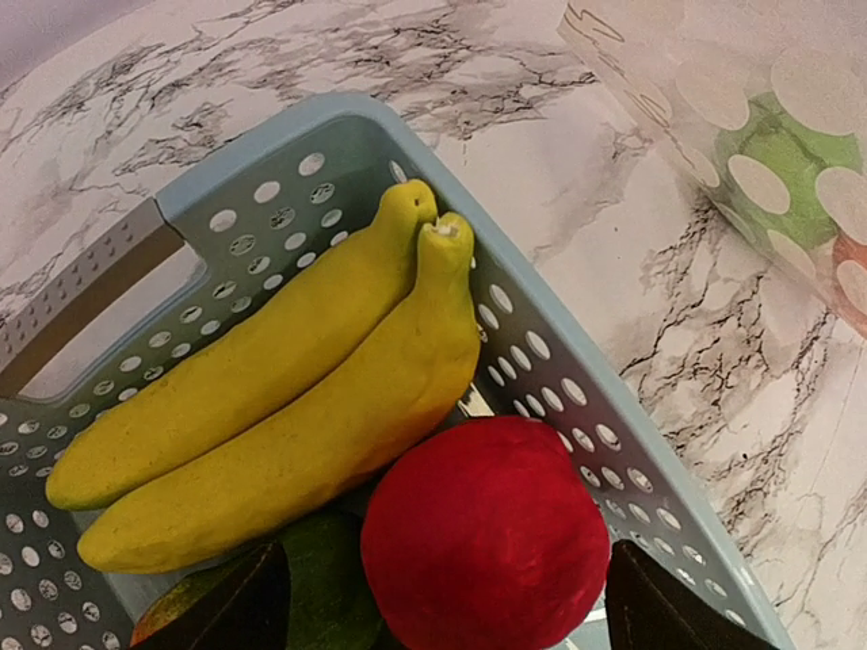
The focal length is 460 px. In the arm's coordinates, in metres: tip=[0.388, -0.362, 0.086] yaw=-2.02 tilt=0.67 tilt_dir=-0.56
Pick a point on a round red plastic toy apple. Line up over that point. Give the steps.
Round red plastic toy apple: pixel (485, 549)
Where the gripper would land: (443, 563)
Error right in the picture ≈ 0.009 m
Error up in the picture ≈ 0.003 m
Picture right, in the arm's axes = (cos(yaw), sin(yaw)) = (cos(-2.02), sin(-2.02)) = (-0.434, -0.901)
Picture up, in the arm's axes = (-sin(yaw), cos(yaw)) = (0.901, -0.434)
Move = error right * picture right + error up * picture up = 0.009 * (-0.434, -0.901) + 0.003 * (0.901, -0.434) = (-0.001, -0.009) m
Goal = tip + move = (0.388, -0.362) + (-0.001, -0.009) = (0.387, -0.371) m
Distance to move = sqrt((-0.001)^2 + (-0.009)^2) = 0.009 m
Already lined up (within 0.02 m)? 0.009 < 0.02, so yes
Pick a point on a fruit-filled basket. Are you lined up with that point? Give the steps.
Fruit-filled basket: pixel (285, 192)
Where the gripper would land: (443, 563)
Error right in the picture ≈ -0.043 m
Error up in the picture ≈ 0.099 m
Picture right, in the arm's axes = (cos(yaw), sin(yaw)) = (cos(-2.02), sin(-2.02)) = (-0.434, -0.901)
Picture up, in the arm's axes = (-sin(yaw), cos(yaw)) = (0.901, -0.434)
Move = error right * picture right + error up * picture up = -0.043 * (-0.434, -0.901) + 0.099 * (0.901, -0.434) = (0.108, -0.004) m
Goal = tip + move = (0.388, -0.362) + (0.108, -0.004) = (0.496, -0.366) m
Distance to move = sqrt(0.108^2 + (-0.004)^2) = 0.108 m
Lined up (within 0.02 m)? 0.108 >= 0.02, so no
